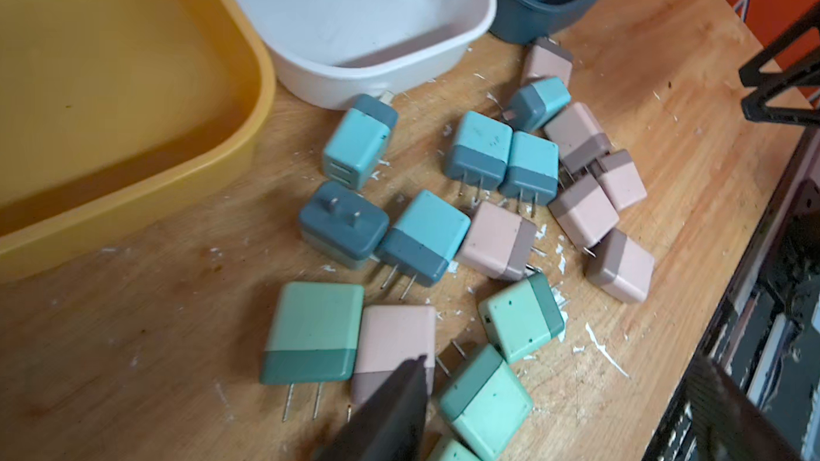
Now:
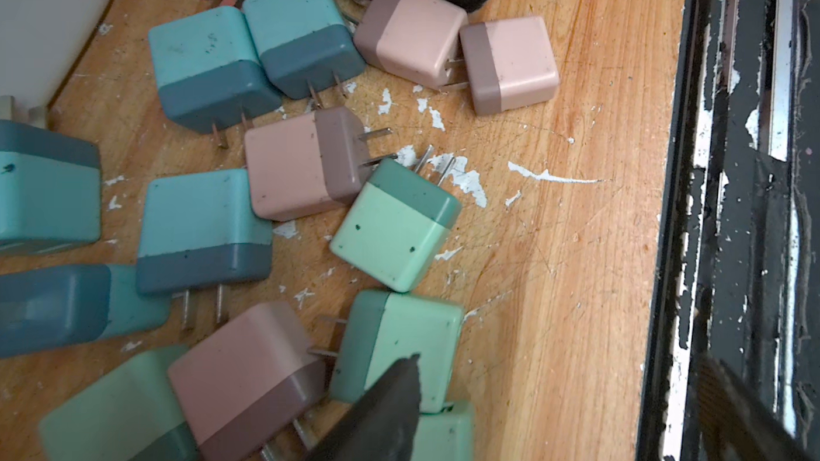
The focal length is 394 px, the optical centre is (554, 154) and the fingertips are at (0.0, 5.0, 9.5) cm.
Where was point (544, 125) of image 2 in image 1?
[615, 315]
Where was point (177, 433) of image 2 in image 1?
[349, 353]
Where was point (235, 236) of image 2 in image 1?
[447, 256]
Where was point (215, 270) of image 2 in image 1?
[426, 267]
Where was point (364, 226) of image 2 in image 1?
[513, 304]
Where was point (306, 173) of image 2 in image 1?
[502, 250]
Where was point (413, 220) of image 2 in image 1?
[538, 322]
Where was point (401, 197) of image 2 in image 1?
[540, 303]
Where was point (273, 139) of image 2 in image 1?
[496, 216]
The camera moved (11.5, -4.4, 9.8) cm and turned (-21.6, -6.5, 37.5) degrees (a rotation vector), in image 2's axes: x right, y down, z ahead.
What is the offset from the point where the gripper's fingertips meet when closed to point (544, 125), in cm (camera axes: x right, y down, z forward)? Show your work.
Match in image 1: (615, 315)
Lens distortion: small
Corrected for the turn = (615, 315) rotated by (21.6, 6.5, -37.5) degrees = (693, 89)
Disparity in x = 693 - 544 = 149 px
Pixels from centre = 693 - 554 = 139 px
Depth = (focal length × move right - pixels from centre × move ahead) / disparity = (394 × 11.5 - 139 × 9.8) / 149 = (4531 - 1362.2) / 149 = 3168.8 / 149 = 21.3 cm
Right of the camera = (x - centre x) × depth / focal length = (544 - 554) × 21.3 / 394 = -0.5 cm
Down from the camera = (y - centre y) × depth / focal length = (125 - 154) × 21.3 / 394 = -1.6 cm
Offset = (right, down, depth) - fingertips = (-0.5, -1.6, 21.3) - (0.0, 5.0, 9.5) = (-0.5, -6.6, 11.8) cm
Between the fingers? no
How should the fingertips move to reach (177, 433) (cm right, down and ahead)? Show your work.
Match in image 1: (349, 353)
Lens distortion: small
Corrected for the turn = (349, 353) rotated by (21.6, 6.5, -37.5) degrees = (516, 249)
Disparity in x = 516 - 177 = 339 px
Pixels from centre = 516 - 554 = -38 px
Depth = (focal length × move right - pixels from centre × move ahead) / disparity = (394 × 11.5 - (-38) × 9.8) / 339 = (4531 - (-372.4)) / 339 = 4903.4 / 339 = 14.5 cm
Right of the camera ≈ -13.9 cm
Down from the camera ≈ 9.7 cm
Offset = (right, down, depth) - fingertips = (-13.9, 9.7, 14.5) - (0.0, 5.0, 9.5) = (-13.9, 4.7, 5.0) cm
Between the fingers? no
